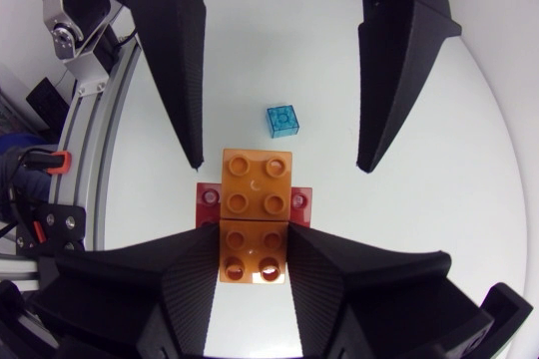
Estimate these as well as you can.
7 cm of clearance, enough for the loose blue brick? Reply YES or NO.
=> YES
